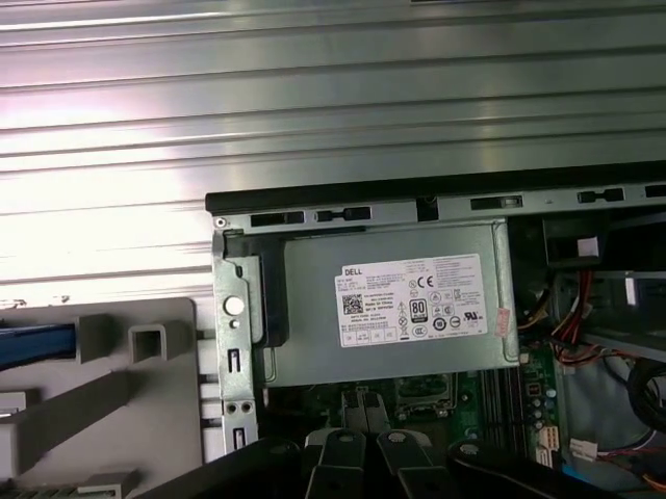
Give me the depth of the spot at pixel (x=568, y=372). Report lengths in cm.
roughly 35.8 cm
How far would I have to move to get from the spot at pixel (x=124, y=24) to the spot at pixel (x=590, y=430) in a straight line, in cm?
roughly 57.1 cm
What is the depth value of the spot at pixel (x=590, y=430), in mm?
roughly 364 mm
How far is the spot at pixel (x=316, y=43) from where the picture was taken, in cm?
roughly 38.7 cm
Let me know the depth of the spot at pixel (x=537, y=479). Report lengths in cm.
roughly 9.0 cm
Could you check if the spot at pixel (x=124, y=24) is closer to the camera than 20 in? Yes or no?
yes
